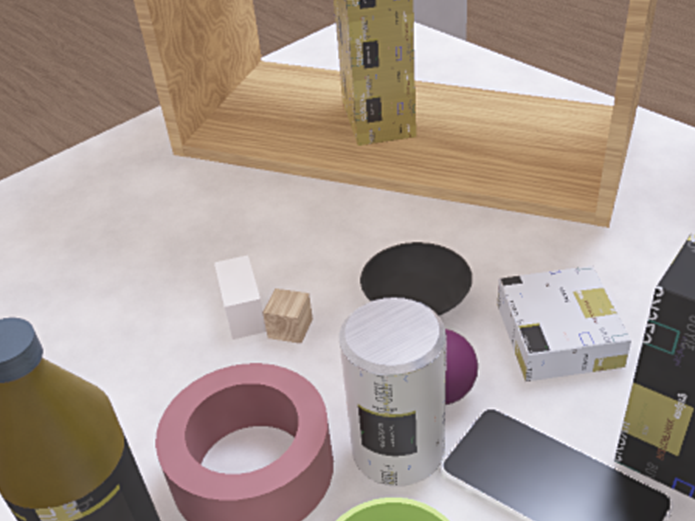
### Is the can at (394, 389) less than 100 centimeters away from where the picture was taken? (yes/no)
Yes.

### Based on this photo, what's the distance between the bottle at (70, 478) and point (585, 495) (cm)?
32.3

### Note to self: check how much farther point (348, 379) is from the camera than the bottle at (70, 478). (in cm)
10.0

